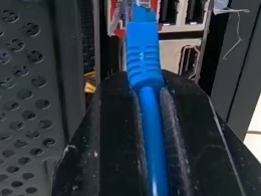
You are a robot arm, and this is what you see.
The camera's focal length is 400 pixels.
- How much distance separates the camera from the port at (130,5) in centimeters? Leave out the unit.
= 11.1
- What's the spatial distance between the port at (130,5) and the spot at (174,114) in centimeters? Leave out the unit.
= 5.0
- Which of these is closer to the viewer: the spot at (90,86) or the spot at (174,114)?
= spot at (174,114)
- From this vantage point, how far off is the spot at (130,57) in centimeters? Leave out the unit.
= 9.0
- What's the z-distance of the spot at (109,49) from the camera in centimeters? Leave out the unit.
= 13.2
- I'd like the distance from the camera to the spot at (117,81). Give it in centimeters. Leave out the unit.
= 8.5
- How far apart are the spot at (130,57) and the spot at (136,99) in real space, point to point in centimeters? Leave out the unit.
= 1.8
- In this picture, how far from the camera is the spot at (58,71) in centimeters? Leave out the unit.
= 12.7
